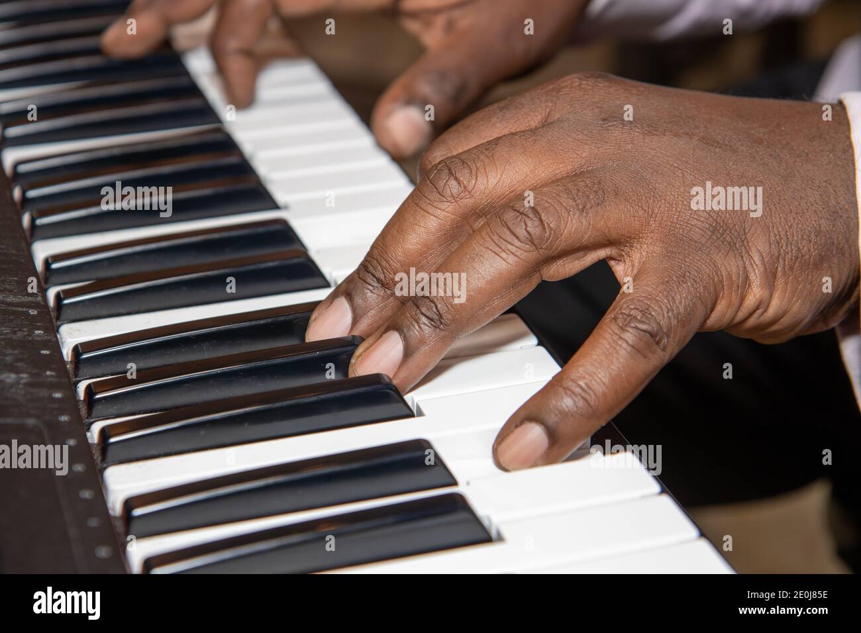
- the black piano key at (348, 540) distance from lens: 14 inches
- the white piano key at (320, 444) depth from viewpoint: 15 inches
- the surface at (642, 163) depth: 17 inches
- Distance (the surface at (57, 495), the surface at (361, 534)): 3 inches
- the surface at (361, 534) distance from viewpoint: 14 inches
- viewer distance to the surface at (4, 261): 19 inches
- sensor-to-surface at (57, 495) distance: 15 inches
